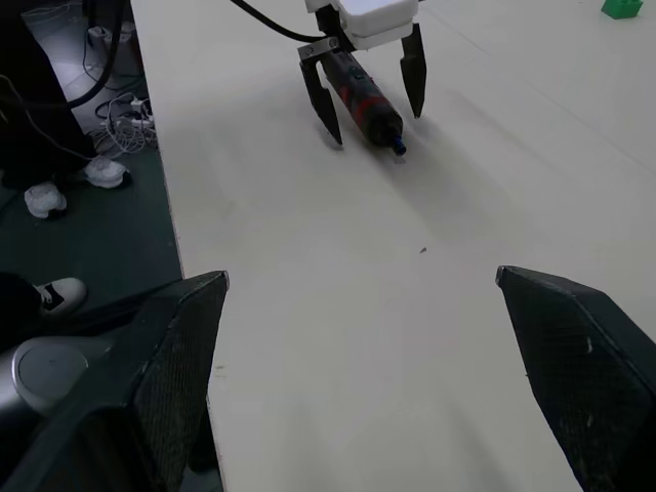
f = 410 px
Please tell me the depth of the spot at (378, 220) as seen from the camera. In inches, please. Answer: 12.1 in
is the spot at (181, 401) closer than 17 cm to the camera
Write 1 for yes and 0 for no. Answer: 1
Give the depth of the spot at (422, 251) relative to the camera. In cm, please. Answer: 28.8 cm
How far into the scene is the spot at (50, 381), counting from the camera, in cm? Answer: 35.8 cm
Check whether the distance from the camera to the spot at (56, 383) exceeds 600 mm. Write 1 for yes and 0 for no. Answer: 0
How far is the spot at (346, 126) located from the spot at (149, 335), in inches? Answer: 13.4 in
